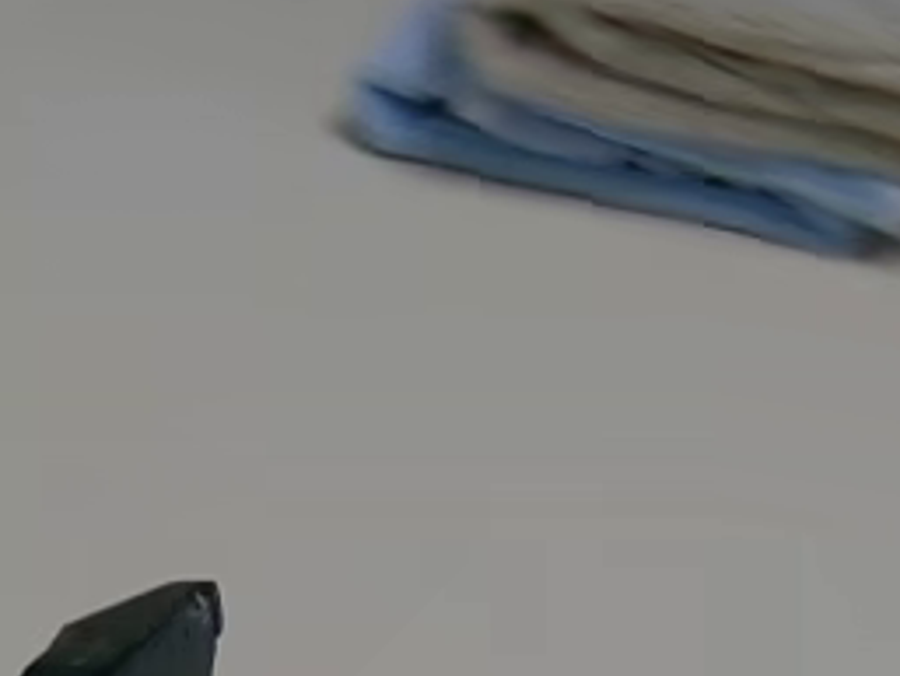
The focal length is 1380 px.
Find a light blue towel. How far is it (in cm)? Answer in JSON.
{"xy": [421, 106], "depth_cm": 45.7}
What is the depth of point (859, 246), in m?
0.444
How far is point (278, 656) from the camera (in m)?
0.263
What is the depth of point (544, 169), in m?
0.447
